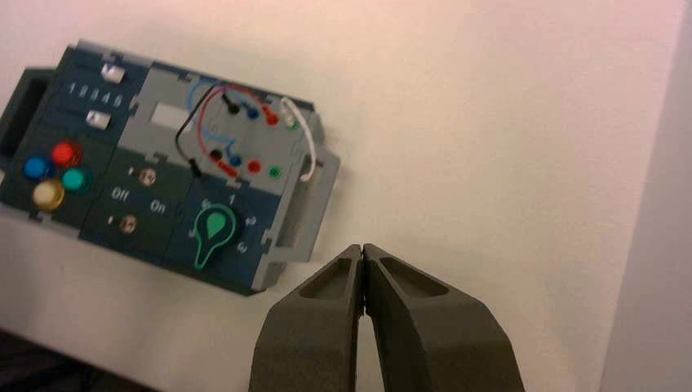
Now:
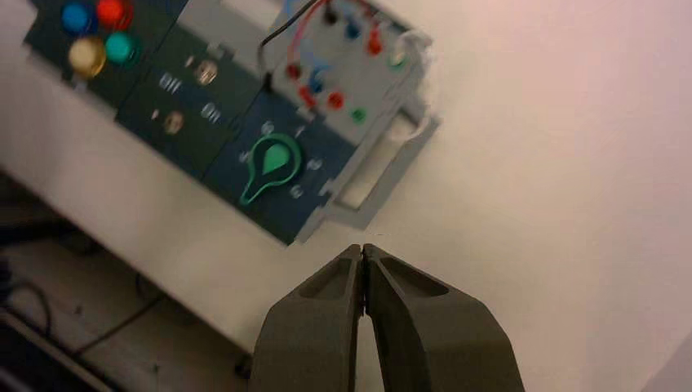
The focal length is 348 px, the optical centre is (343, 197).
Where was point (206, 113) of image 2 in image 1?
[154, 208]
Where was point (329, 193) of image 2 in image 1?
[269, 240]
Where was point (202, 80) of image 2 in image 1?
[146, 183]
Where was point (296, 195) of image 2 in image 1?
[243, 250]
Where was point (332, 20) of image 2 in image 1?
[235, 110]
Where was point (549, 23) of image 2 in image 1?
[409, 67]
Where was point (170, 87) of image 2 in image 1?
[121, 197]
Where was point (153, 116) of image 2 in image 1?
[109, 221]
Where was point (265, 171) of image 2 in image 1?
[210, 236]
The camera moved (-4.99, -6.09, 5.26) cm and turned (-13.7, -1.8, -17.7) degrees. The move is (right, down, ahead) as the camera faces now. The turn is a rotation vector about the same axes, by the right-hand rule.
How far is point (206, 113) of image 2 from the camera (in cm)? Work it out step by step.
Same point in image 1: (154, 208)
Lens distortion: small
Without the rotation = (154, 208) rotated by (13.7, 1.8, 17.7) degrees = (179, 67)
Disparity in y = 67 - 113 = -46 px
Pixels from centre = 67 - 197 = -130 px
Depth = (focal length * move down - pixels from centre * move ahead) / disparity = (348 * (-6.09) - (-130) * 5.26) / (-46) = (-2119.32 - (-683.8)) / (-46) = -1435.52 / (-46) = 31.2 cm
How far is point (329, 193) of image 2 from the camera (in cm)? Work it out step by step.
Same point in image 1: (269, 240)
Lens distortion: small
Without the rotation = (269, 240) rotated by (13.7, 1.8, 17.7) degrees = (283, 135)
Disparity in y = 135 - 193 = -58 px
Pixels from centre = 135 - 197 = -62 px
Depth = (focal length * move down - pixels from centre * move ahead) / disparity = (348 * (-6.09) - (-62) * 5.26) / (-58) = (-2119.32 - (-326.12)) / (-58) = -1793.2 / (-58) = 30.9 cm
